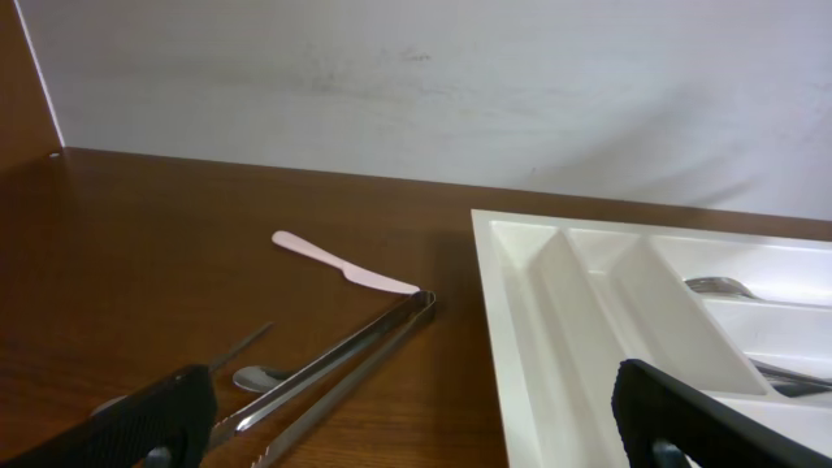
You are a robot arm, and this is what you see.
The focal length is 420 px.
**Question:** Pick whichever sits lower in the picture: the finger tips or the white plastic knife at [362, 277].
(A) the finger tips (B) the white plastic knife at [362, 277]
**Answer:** A

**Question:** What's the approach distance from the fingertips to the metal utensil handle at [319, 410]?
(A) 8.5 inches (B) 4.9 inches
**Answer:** B

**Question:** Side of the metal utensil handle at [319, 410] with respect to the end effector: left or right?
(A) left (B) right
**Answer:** A

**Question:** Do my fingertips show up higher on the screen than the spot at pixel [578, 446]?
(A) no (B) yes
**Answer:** B

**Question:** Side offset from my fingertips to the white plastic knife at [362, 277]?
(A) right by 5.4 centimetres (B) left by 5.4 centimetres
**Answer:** B

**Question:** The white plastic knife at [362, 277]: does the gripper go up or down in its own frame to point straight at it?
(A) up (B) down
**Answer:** B

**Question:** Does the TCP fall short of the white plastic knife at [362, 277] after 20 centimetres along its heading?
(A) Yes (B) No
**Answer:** A

